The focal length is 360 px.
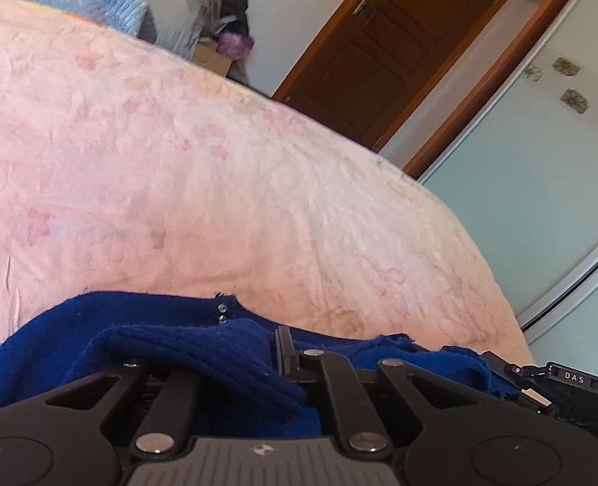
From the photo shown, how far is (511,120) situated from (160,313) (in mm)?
1339

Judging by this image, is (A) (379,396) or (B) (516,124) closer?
(A) (379,396)

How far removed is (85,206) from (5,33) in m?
0.278

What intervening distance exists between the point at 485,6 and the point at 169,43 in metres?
2.067

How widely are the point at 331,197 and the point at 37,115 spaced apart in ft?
1.074

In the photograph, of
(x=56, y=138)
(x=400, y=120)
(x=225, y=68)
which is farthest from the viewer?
(x=400, y=120)

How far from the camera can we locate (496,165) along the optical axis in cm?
110.9

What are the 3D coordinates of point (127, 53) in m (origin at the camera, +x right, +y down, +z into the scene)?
(-0.212, -0.244, 0.376)

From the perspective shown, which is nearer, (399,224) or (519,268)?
(399,224)

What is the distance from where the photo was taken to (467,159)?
4.065ft

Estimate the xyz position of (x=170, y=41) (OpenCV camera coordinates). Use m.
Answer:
(-0.555, -0.912, 1.368)

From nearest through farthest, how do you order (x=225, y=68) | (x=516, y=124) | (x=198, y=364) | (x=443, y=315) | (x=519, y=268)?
(x=198, y=364)
(x=443, y=315)
(x=519, y=268)
(x=516, y=124)
(x=225, y=68)

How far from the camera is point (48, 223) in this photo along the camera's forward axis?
0.170 metres

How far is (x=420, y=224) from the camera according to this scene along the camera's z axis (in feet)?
1.892

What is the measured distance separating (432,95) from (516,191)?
5.062 ft

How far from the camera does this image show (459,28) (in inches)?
77.41

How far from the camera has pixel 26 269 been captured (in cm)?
14.5

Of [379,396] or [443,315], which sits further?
[443,315]

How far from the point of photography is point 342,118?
2.378m

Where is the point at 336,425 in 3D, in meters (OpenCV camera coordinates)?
(0.008, 0.035, 0.064)

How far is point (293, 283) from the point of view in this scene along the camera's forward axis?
27.8 centimetres

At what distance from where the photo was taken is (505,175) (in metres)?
1.066

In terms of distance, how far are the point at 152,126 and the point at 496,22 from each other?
2.558m
